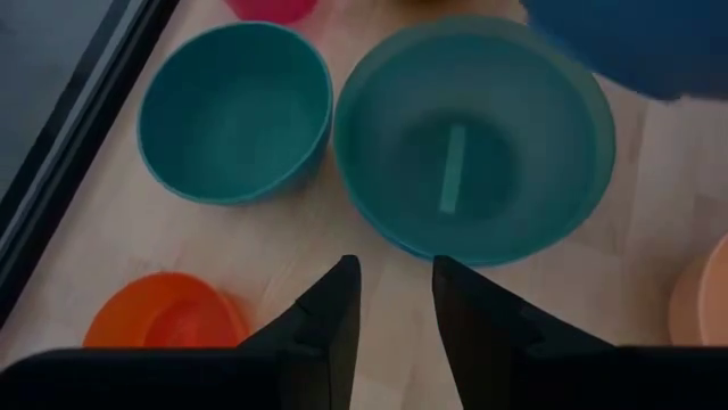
### Is it the spot at (x=263, y=333) or the spot at (x=270, y=245) that's closer to the camera?
The spot at (x=263, y=333).

### How far off is the spot at (x=200, y=367) from whoever took this picture? Roughly is fine.
3cm.

### the depth at the spot at (x=570, y=179)? Roughly is fine.
25cm.

### quick q: the spot at (x=563, y=162) farther from cam than the spot at (x=217, y=365)? Return a boolean.
True

